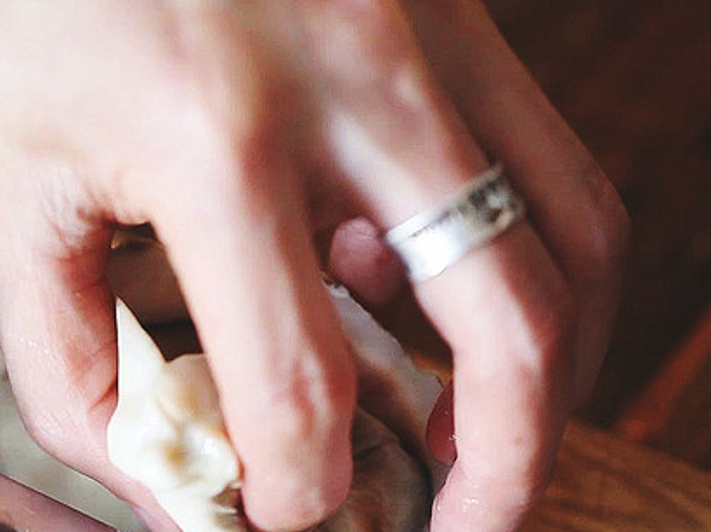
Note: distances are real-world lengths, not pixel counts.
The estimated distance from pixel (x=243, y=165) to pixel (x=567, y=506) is 145 mm.
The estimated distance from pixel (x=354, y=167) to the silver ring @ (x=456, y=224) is 17 mm.
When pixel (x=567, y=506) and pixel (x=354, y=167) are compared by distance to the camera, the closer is pixel (x=354, y=167).
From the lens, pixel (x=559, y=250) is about 290 mm away.
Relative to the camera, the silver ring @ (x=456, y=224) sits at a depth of 274 mm.
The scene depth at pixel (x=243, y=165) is 269 mm.
